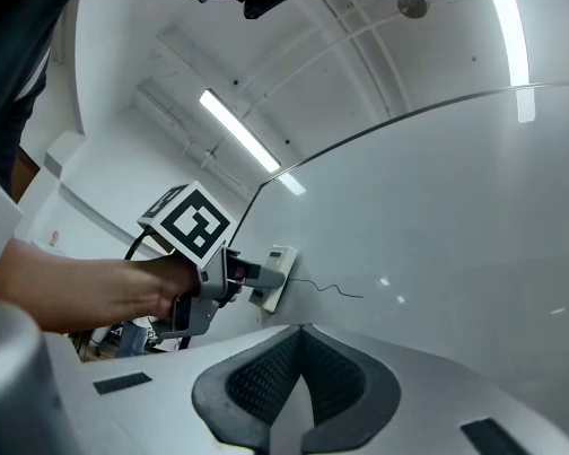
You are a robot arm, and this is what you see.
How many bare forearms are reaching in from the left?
One.

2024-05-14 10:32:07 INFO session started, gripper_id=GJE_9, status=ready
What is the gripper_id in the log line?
GJE_9

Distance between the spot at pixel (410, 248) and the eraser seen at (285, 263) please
18.6 cm

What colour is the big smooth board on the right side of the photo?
The board is white.

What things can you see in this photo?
There is a whiteboard with a dark squiggly line on it, a person's arm, a hand-held gripper with a marker cube, a white block-like object against the board, ceiling lights, and dark gripper jaws at the bottom.

